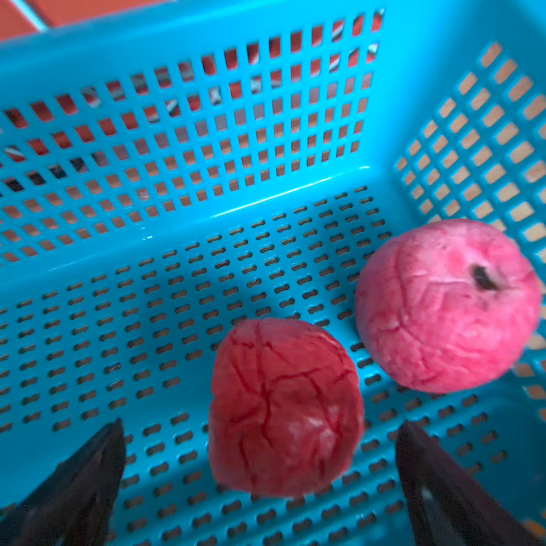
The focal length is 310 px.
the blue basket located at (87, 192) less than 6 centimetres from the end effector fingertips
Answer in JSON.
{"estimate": false}
